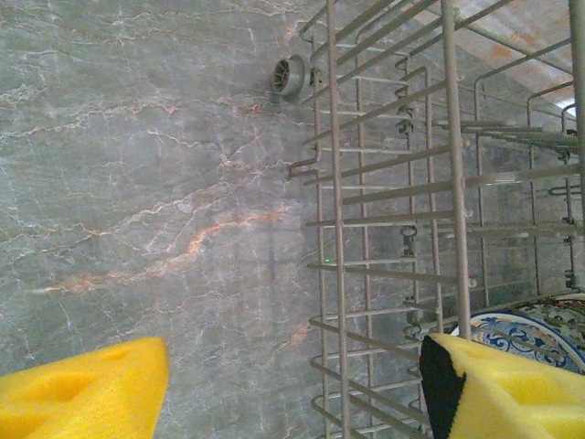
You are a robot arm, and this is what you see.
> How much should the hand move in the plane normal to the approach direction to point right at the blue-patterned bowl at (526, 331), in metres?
Go 0.215 m to the right and 0.163 m down.
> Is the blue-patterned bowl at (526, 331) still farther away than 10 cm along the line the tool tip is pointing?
Yes
